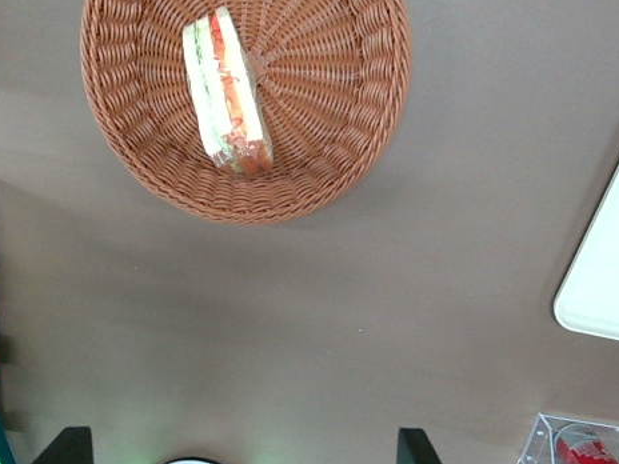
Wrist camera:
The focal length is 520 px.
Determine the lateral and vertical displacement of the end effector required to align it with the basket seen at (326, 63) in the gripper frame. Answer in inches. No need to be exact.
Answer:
Right: 2 inches; up: 8 inches.
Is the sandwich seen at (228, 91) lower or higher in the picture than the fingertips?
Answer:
Higher.
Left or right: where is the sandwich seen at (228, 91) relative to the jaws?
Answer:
Left.
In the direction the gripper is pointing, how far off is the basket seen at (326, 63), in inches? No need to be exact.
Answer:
Around 15 inches.
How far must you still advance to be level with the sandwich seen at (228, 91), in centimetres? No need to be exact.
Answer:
Around 29 centimetres.
